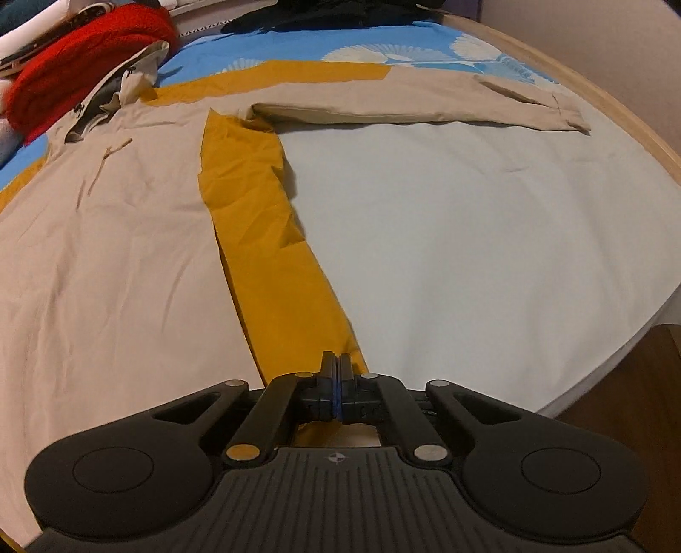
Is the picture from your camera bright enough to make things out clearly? Yes, it's well lit
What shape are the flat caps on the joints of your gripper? Round, like discs
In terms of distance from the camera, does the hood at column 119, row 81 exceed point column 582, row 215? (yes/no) yes
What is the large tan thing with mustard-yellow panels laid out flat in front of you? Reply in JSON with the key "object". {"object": "jacket"}
